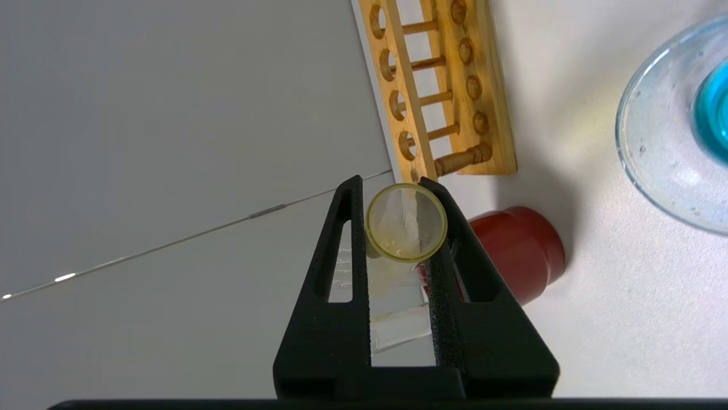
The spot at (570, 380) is 0 millimeters above the work surface.
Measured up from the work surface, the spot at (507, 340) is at 186 millimeters.
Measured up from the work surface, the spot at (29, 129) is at 356 millimeters.
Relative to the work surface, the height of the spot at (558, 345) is 0 millimeters.
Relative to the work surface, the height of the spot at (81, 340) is 392 millimeters.
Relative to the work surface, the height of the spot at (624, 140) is 40 millimeters.
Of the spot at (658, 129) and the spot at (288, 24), the spot at (658, 129) is lower.
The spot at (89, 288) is 367 millimeters above the work surface.
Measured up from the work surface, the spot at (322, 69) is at 56 millimeters.
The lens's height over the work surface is 228 millimeters.
